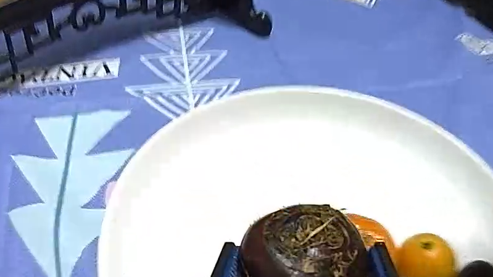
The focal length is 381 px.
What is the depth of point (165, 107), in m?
0.31
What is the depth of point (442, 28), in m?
0.55
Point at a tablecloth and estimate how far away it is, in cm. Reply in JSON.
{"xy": [358, 63], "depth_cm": 41.8}
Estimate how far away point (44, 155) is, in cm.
24.1
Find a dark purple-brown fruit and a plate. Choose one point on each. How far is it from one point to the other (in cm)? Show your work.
Dark purple-brown fruit: at (302, 263), depth ≈ 10.5 cm
Plate: at (284, 149), depth ≈ 27.3 cm
Offset in the image plane ≈ 4.0 cm
Depth offset = 27.3 - 10.5 = 16.8 cm
Distance = √(offset in the image plane² + depth offset²) = √(4.0² + 16.8²) = 17.3 cm
